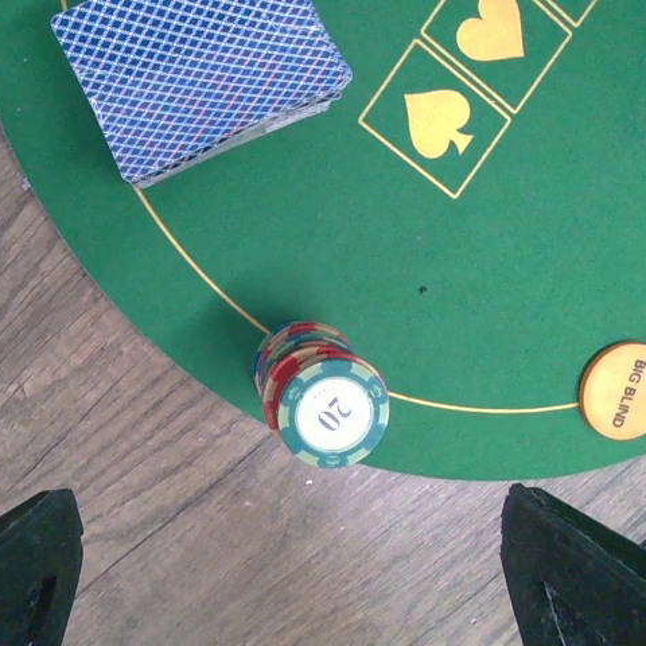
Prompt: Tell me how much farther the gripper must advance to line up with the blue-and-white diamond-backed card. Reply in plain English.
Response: 13.0 cm or so.

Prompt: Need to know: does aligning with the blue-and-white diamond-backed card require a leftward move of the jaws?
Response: Yes.

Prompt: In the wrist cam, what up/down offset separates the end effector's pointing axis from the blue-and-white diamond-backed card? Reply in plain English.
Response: 7.3 cm up relative to the gripper axis.

